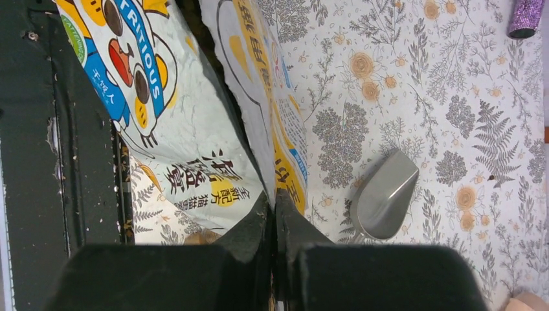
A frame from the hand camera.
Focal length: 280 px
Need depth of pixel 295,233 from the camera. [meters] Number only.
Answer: 0.085
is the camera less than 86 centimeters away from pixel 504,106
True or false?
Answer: True
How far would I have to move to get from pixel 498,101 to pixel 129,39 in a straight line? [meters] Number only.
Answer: 0.576
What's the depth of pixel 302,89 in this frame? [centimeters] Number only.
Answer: 41.0
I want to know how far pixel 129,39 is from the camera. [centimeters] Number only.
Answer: 17.4
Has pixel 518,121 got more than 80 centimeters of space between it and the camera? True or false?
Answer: False
